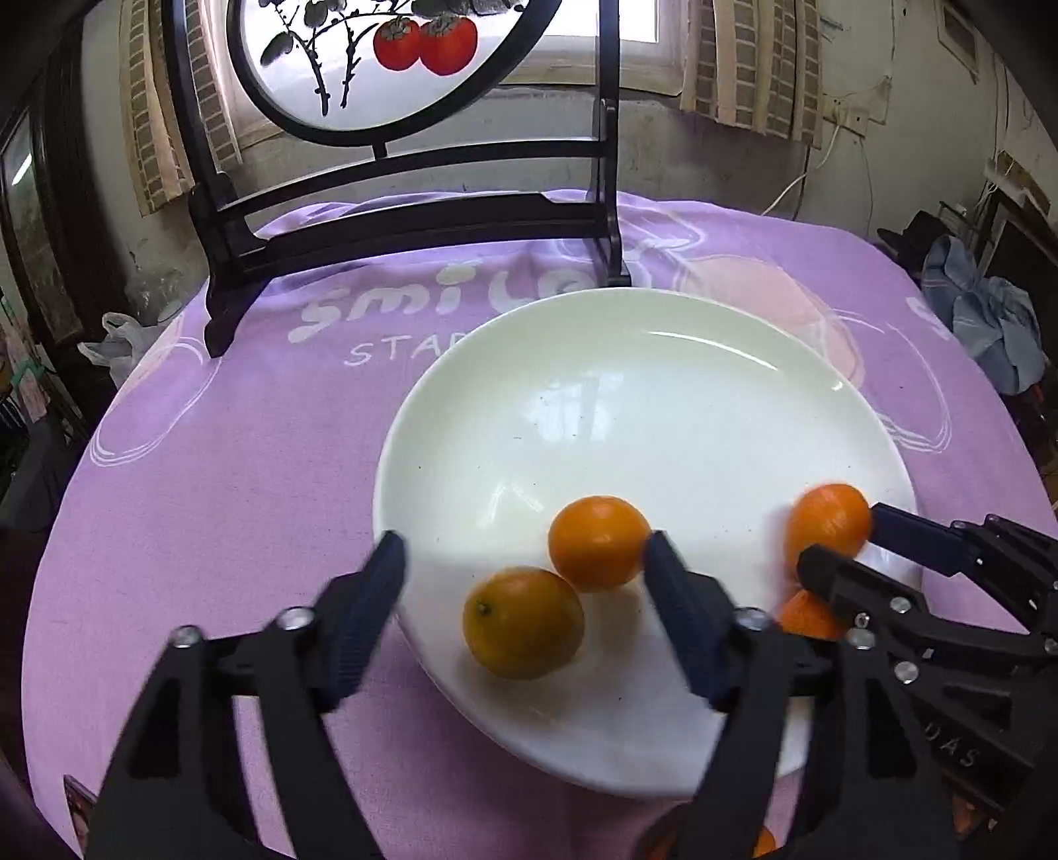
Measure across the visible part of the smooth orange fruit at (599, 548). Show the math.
Actual size ~ 3.3 cm
Edge pixels: (599, 496), (599, 590)
Size in the image = 590 - 496 = 94 px
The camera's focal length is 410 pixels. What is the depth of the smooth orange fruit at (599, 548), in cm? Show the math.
Depth = focal length * actual size / size in the image = 410 * 3.3 / 94 = 14.4 cm
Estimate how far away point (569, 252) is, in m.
0.321
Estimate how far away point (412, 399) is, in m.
0.180
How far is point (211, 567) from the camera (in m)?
0.158
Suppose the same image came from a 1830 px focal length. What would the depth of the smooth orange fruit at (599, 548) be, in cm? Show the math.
Depth = focal length * actual size / size in the image = 1830 * 3.3 / 94 = 64.2 cm
